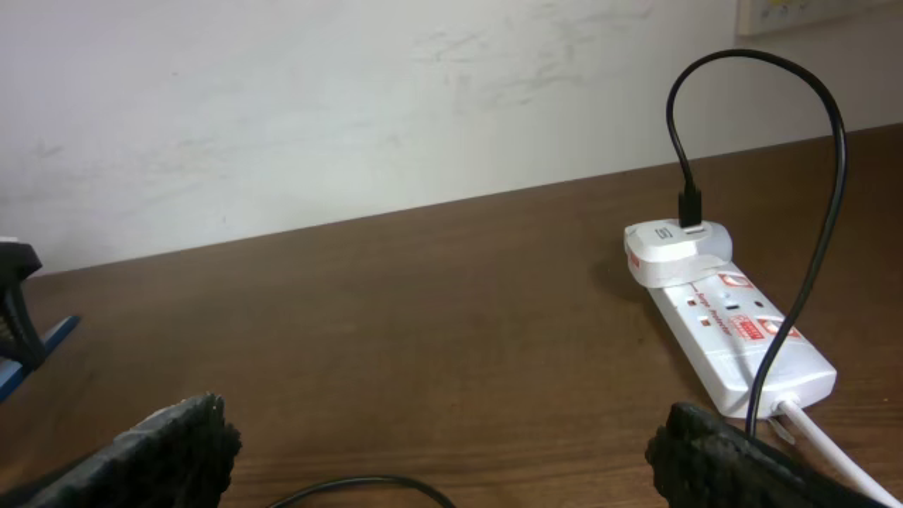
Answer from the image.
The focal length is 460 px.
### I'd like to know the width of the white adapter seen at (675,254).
Somewhere near 4.7 cm.

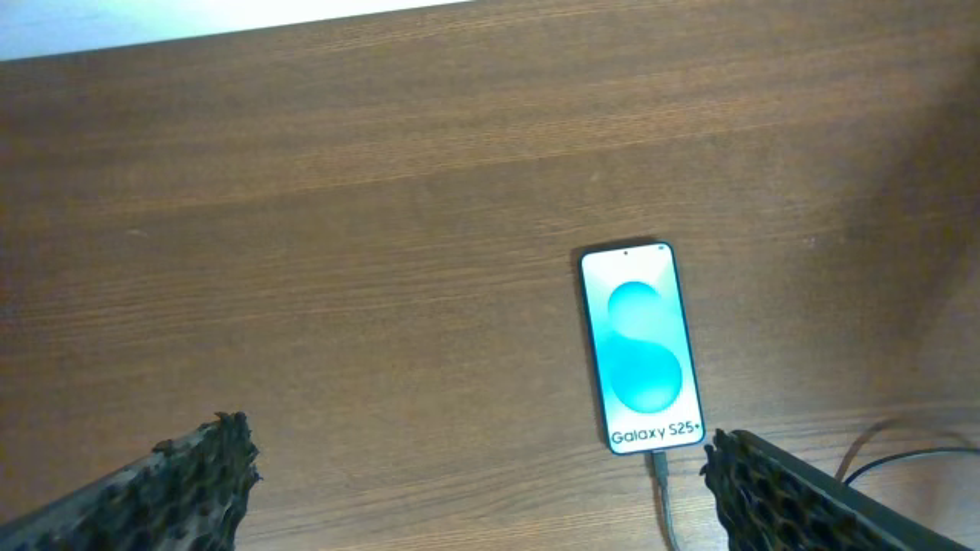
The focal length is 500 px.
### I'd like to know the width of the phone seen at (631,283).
Somewhere near 7.4 cm.

